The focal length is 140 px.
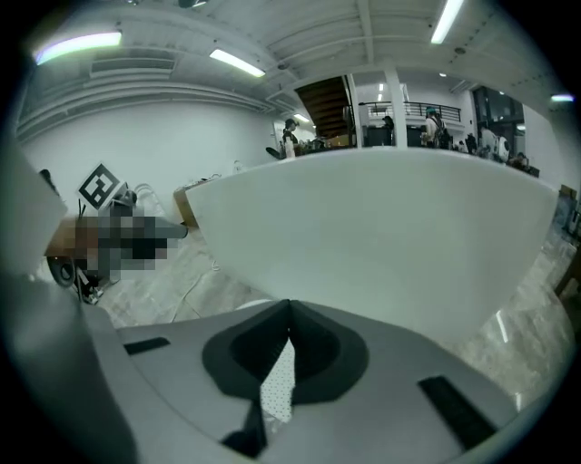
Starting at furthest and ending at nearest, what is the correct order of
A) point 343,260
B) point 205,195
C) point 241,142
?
point 241,142
point 205,195
point 343,260

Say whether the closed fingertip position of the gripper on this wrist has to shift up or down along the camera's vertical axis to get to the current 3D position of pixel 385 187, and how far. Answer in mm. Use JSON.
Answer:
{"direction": "up", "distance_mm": 130}

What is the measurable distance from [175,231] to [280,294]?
1.623 ft

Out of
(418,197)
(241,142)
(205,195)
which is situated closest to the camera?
(418,197)

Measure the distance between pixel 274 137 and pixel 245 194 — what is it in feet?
16.43

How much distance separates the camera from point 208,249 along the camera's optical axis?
48.14 inches

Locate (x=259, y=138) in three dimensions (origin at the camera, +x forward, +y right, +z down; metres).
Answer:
(3.610, -1.037, -2.872)

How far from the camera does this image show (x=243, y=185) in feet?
1.22

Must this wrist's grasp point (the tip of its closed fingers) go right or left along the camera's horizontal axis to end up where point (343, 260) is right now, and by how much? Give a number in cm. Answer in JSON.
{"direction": "right", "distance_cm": 13.0}

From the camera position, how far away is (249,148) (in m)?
3.37

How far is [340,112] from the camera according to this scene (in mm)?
3201

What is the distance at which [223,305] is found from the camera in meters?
0.63

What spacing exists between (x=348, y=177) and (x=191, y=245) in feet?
5.87

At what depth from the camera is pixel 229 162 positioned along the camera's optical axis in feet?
9.60

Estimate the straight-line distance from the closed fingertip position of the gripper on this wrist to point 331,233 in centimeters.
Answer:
22.2

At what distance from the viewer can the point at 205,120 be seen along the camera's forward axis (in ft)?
7.13

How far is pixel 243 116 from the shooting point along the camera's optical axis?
2.97 metres

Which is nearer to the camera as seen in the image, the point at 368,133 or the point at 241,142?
the point at 368,133

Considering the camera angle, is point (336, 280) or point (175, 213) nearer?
point (336, 280)

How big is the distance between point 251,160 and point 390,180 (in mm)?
4080

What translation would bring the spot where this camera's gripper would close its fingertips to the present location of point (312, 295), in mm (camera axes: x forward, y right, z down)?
(350, 76, 174)

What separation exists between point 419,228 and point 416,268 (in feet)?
0.31

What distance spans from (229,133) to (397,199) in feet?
12.81

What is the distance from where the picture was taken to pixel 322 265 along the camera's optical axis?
1.189 feet

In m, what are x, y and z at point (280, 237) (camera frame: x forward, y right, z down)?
(0.397, -0.036, 0.016)

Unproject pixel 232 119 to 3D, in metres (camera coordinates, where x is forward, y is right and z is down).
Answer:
(2.717, -1.538, -2.890)
